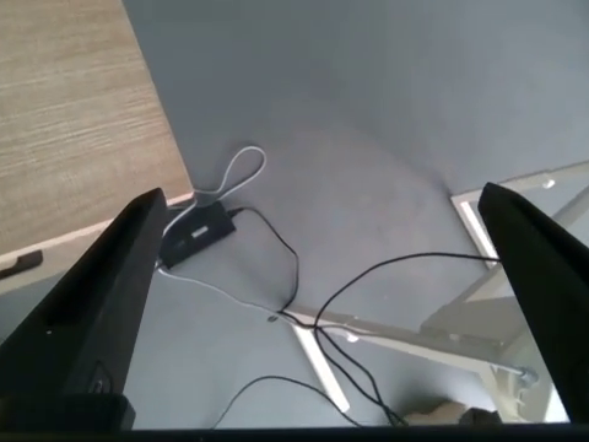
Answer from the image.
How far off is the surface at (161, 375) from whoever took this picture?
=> 103 centimeters
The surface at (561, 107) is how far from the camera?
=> 170 centimeters
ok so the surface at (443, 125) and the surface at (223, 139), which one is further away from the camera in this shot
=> The surface at (443, 125)
